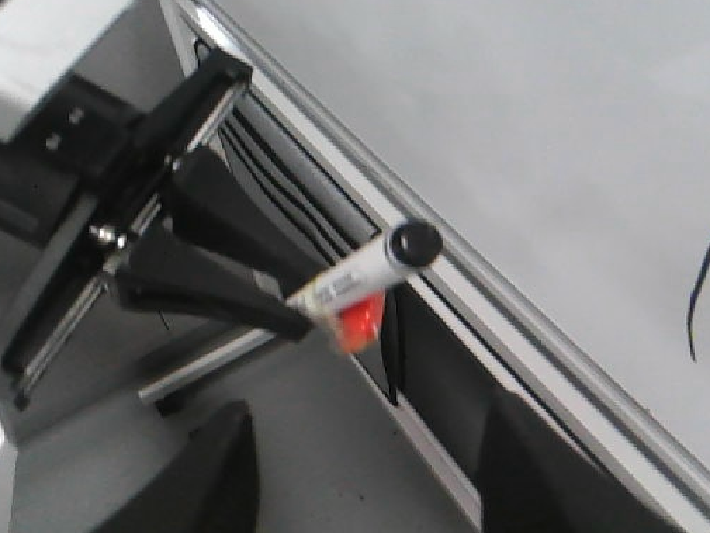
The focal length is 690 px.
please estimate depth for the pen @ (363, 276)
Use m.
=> ~0.214m
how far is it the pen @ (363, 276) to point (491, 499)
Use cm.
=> ~12.5cm
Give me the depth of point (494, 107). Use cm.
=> ~33.0cm
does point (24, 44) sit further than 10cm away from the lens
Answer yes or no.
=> yes
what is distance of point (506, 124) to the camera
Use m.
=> ~0.328m
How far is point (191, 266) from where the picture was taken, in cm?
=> ~24.1cm
